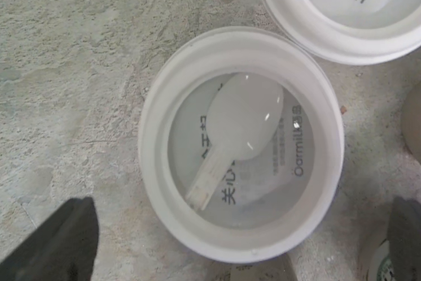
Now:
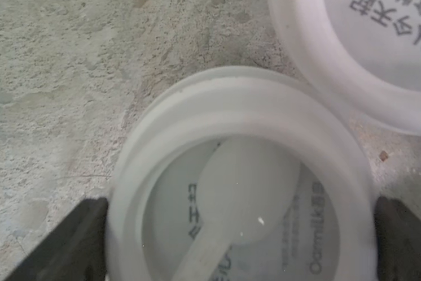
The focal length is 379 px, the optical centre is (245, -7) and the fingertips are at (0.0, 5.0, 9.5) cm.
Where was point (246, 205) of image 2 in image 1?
[245, 125]
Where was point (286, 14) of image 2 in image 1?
out of view
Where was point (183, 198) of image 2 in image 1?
[196, 128]
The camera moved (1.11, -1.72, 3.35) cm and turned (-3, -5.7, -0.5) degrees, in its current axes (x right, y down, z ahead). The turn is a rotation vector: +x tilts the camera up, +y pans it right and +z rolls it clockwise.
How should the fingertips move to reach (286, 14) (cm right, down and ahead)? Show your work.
In image 1: out of view, so can't triangulate
Depth by eye ≈ 9.1 cm
Right of the camera = (x - centre x) * depth / focal length = (286 - 245) * 9.1 / 379 = 1.0 cm
Down from the camera = (y - centre y) * depth / focal length = (14 - (-7)) * 9.1 / 379 = 0.5 cm
From the fingertips = (right, down, depth) - fingertips = (1.0, 0.5, 9.1) - (0.0, 5.0, 9.5) = (1.0, -4.5, -0.4) cm
If I closed now, would that point be between the fingertips? no
